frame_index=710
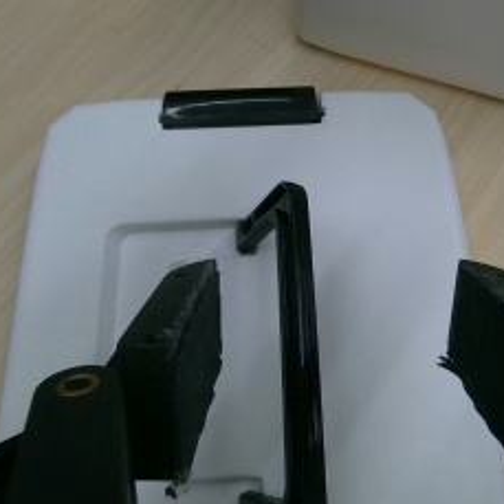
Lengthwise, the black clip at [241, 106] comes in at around 6.8 cm.
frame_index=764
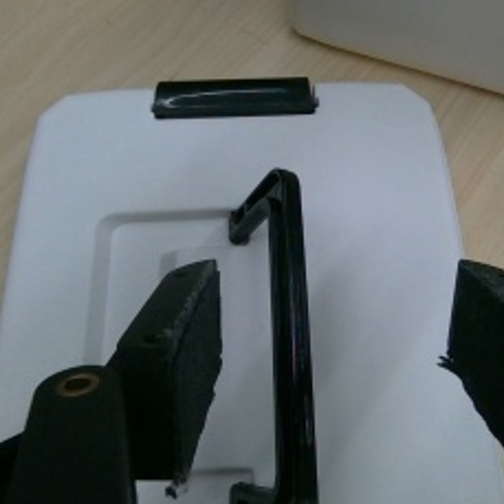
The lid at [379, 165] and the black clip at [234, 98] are 6.8 cm apart.
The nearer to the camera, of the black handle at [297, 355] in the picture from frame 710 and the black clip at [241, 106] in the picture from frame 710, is the black handle.
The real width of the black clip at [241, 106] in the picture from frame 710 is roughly 1.6 cm.
